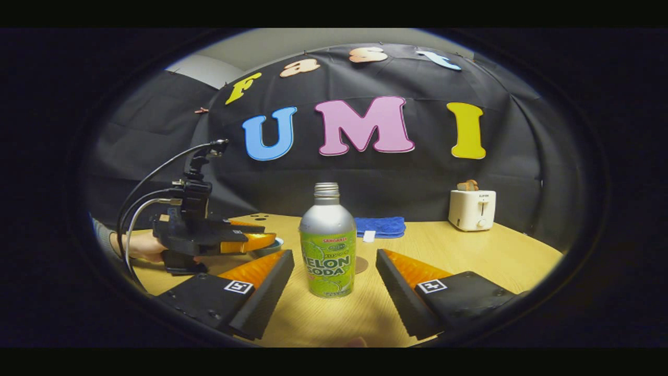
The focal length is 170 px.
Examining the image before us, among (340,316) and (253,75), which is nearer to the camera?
(340,316)

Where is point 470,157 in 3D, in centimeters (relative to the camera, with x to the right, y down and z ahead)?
(52.6, -15.0, 47.4)

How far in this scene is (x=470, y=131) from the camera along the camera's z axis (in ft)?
1.476

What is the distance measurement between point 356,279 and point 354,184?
440mm

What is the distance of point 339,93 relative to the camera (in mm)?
587

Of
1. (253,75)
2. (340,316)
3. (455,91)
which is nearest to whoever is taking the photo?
(340,316)

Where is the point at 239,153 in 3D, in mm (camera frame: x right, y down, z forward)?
(-476, -216, 711)

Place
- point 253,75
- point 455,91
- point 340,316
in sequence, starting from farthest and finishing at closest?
point 253,75, point 455,91, point 340,316

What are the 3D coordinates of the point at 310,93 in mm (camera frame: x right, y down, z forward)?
(-112, -506, 624)

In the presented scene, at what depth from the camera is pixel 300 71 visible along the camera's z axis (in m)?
0.615

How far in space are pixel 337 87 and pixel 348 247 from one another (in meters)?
0.706

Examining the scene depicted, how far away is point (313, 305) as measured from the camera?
17.1 centimetres

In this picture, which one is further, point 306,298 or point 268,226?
point 268,226

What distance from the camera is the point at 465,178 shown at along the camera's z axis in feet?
1.640

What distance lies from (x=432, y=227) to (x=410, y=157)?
0.295 metres

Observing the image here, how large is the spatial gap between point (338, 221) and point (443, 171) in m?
0.550

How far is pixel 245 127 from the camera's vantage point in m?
0.707

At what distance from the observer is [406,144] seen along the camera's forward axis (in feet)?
1.803

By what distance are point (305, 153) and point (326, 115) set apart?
0.660 ft

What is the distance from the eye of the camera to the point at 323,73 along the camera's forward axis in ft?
1.937

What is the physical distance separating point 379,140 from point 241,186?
2.215 feet

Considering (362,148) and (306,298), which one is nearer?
(306,298)

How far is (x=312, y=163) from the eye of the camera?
66.4 centimetres
